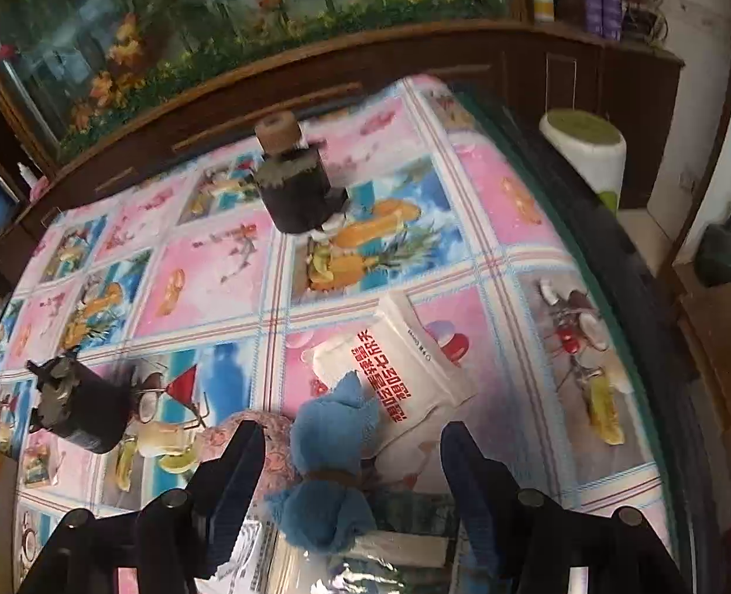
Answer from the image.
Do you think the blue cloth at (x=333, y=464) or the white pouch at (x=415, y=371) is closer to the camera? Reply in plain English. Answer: That's the blue cloth.
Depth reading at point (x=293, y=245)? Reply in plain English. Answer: Point (x=293, y=245) sits about 29.1 centimetres away.
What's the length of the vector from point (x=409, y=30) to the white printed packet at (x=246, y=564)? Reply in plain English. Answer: Around 119.7 centimetres.
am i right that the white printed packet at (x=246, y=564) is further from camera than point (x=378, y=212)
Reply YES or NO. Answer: NO
